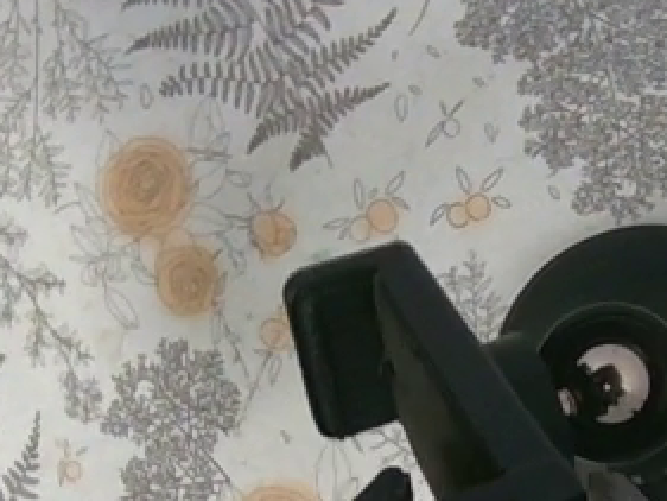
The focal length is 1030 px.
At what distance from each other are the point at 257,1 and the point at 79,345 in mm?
153

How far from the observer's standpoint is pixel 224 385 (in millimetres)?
408

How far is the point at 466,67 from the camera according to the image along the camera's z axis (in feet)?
1.273

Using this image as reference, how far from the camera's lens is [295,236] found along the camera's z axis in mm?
404

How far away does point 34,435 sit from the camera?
435 millimetres

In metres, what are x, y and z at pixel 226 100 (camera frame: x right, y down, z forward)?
(-0.039, -0.057, 0.421)

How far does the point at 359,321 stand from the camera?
0.599ft

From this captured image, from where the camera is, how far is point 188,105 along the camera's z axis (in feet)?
1.400

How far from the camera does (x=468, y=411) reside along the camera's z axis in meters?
0.143

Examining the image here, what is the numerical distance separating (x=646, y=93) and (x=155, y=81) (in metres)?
0.193

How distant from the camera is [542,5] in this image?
14.97 inches

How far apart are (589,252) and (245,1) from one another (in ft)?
0.558

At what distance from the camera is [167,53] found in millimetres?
433

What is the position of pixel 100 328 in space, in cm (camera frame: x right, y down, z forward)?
(-9.0, 3.3, 42.9)

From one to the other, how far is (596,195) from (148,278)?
0.179 m

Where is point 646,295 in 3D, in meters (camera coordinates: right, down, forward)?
(0.108, 0.015, 0.341)

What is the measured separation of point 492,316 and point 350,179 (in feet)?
0.250
